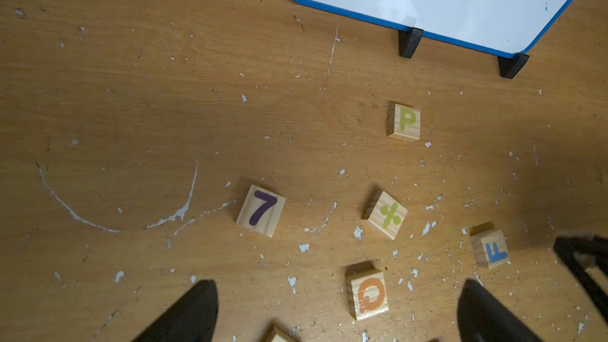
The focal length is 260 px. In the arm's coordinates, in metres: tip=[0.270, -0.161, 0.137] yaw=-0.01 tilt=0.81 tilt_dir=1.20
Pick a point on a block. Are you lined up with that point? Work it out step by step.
Block: pixel (263, 204)
Spot straight below the gripper: (272, 252)
Error right in the image ~ -0.010 m
Error up in the image ~ 0.035 m
Image right, in the arm's axes = (cos(yaw), sin(yaw)) = (cos(-0.01), sin(-0.01)) = (1.000, -0.010)
Image up, in the arm's axes = (-sin(yaw), cos(yaw)) = (0.010, 1.000)
Move = error right * image right + error up * image up = -0.010 * (1.000, -0.010) + 0.035 * (0.010, 1.000) = (-0.010, 0.035) m
New position = tip + move = (0.270, -0.161) + (-0.010, 0.035) = (0.260, -0.126) m
Length of the move = sqrt((-0.010)**2 + 0.035**2) = 0.036 m
Lined up (within 0.02 m)? 0.036 >= 0.02, so no
